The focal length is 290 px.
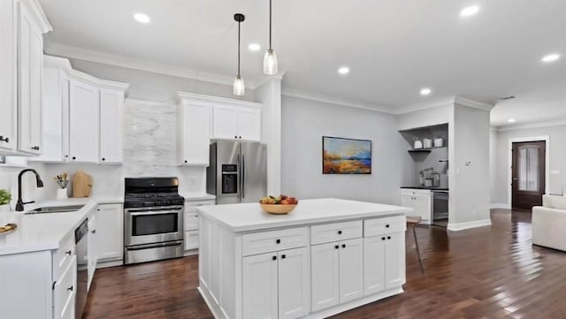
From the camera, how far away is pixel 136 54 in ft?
13.3

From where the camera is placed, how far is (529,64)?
14.0ft

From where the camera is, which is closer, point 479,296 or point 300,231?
point 300,231

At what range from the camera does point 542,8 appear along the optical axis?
9.25 ft

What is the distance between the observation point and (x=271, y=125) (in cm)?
476

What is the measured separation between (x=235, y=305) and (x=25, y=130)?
1.92 metres

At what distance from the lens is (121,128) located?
3945mm

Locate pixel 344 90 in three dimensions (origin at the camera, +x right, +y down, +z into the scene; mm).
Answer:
(1227, -1377, 5855)

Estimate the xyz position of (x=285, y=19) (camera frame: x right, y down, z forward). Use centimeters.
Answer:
(2, -148, 311)

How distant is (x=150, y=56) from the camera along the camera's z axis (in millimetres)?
4145

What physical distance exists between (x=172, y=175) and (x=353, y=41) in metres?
3.24

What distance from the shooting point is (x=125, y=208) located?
3.75 meters

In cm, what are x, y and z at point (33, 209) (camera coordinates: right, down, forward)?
(-243, 49, 286)

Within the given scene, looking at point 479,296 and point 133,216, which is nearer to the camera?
point 479,296

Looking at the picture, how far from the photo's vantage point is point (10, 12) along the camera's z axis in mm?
1819

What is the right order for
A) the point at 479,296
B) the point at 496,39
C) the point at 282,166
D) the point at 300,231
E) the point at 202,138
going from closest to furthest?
the point at 300,231, the point at 479,296, the point at 496,39, the point at 202,138, the point at 282,166

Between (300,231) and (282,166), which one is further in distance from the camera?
(282,166)

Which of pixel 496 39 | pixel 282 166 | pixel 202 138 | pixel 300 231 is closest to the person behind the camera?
pixel 300 231

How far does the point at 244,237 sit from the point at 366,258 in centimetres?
126

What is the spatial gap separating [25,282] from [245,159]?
3.27 metres

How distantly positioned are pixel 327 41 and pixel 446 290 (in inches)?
122

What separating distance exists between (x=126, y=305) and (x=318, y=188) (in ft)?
13.4

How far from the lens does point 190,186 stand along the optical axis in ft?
15.4
